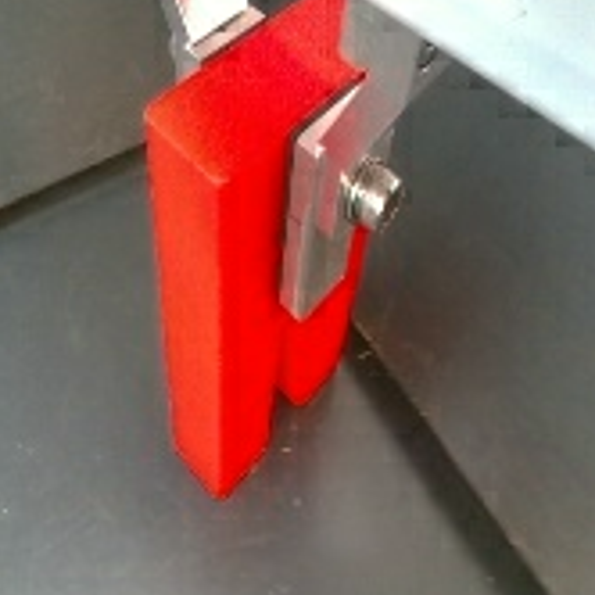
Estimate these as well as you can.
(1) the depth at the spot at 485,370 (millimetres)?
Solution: 183 millimetres
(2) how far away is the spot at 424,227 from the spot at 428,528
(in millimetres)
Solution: 76 millimetres
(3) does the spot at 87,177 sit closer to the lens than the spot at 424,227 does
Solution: no
